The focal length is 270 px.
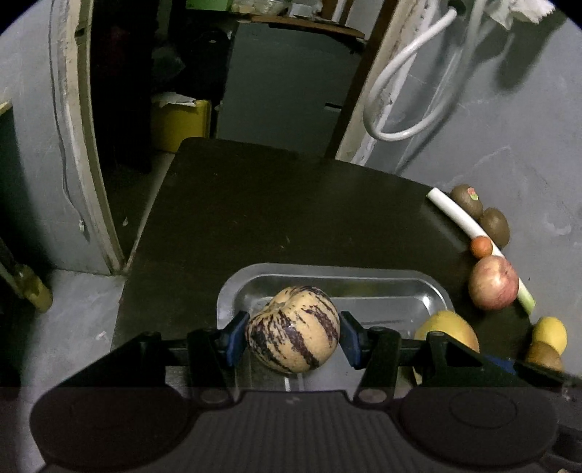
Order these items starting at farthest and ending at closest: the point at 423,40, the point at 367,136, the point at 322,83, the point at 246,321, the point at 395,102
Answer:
the point at 322,83, the point at 367,136, the point at 395,102, the point at 423,40, the point at 246,321

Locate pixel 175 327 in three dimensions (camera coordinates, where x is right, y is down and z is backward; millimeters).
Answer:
(-82, 51, -168)

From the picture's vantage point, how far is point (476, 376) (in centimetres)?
6.2

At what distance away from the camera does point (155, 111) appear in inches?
46.33

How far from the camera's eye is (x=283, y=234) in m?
0.248

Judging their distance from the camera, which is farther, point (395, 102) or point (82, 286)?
point (82, 286)

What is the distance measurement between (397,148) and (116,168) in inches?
52.02

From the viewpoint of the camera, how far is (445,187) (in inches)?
19.37

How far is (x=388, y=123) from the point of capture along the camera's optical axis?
57.4 cm

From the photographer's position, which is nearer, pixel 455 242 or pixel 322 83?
pixel 455 242

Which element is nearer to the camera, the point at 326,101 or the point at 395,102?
the point at 395,102

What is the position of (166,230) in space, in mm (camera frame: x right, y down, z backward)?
(-112, -19, -216)

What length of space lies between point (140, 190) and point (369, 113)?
1185 mm

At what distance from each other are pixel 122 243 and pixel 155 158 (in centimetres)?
68.9

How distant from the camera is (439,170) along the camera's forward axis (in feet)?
1.660

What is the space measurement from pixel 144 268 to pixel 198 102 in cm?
133.5

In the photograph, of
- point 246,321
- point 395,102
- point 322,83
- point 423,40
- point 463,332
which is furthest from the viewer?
point 322,83

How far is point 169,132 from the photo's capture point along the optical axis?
130.2 centimetres

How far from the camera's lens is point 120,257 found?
35.26 inches

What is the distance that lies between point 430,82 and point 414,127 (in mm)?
134

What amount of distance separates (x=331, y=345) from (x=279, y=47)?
0.911 m

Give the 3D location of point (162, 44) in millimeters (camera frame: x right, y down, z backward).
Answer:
(-687, -1073, -968)

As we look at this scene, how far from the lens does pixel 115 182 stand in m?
1.119
